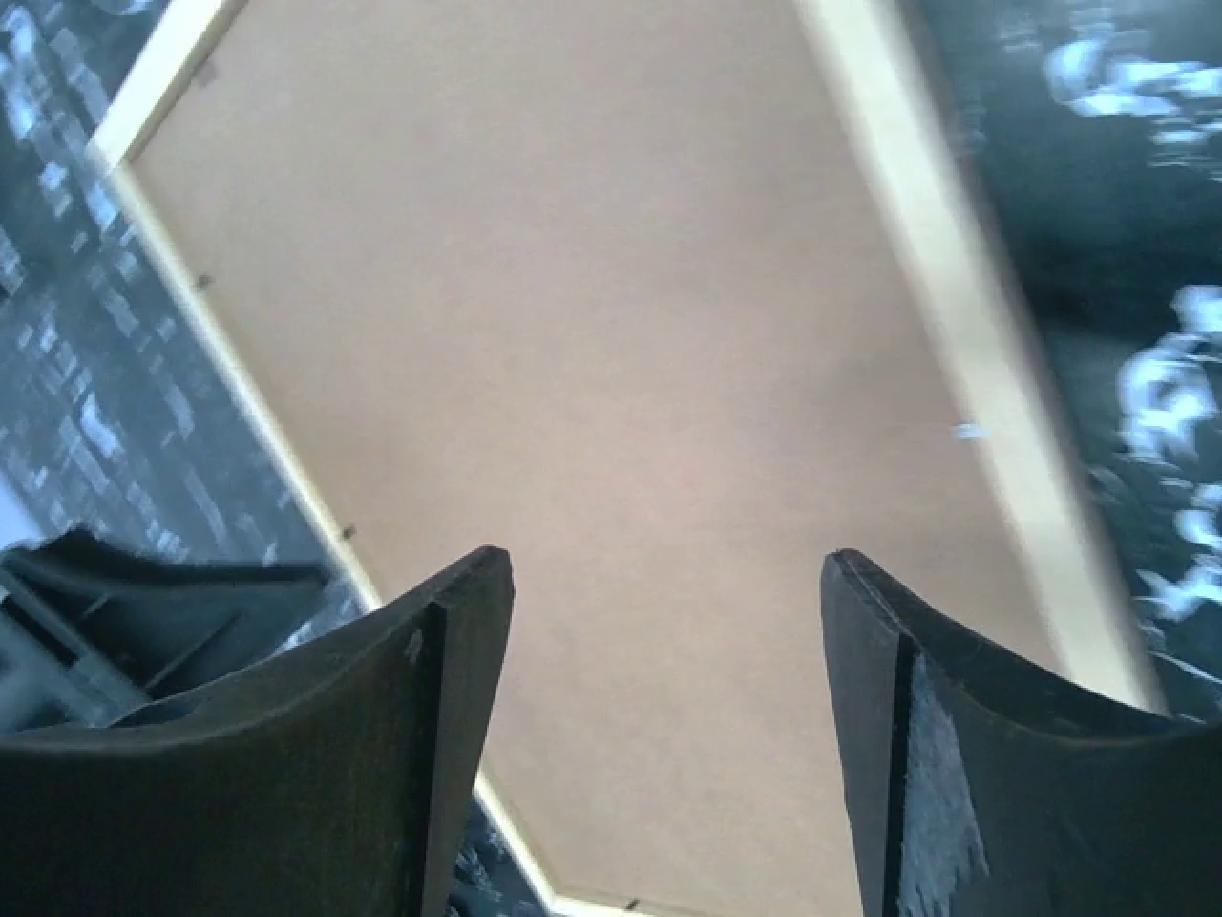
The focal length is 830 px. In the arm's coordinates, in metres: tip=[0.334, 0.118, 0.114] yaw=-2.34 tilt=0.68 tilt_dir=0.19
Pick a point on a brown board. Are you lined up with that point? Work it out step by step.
Brown board: pixel (531, 247)
Spot straight below the gripper: (875, 381)
Error right in the picture ≈ -0.118 m
Error up in the picture ≈ 0.021 m
Picture right, in the arm's axes = (cos(yaw), sin(yaw)) = (cos(-2.34), sin(-2.34)) = (-0.696, -0.718)
Picture up, in the arm's axes = (-sin(yaw), cos(yaw)) = (0.718, -0.696)
Move = error right × picture right + error up × picture up = -0.118 × (-0.696, -0.718) + 0.021 × (0.718, -0.696) = (0.097, 0.070) m
Target = tip + move = (0.334, 0.118) + (0.097, 0.070) = (0.431, 0.188) m
Distance to move = √(0.097² + 0.070²) = 0.120 m
Lined up (within 0.02 m)? 0.120 ≥ 0.02, so no
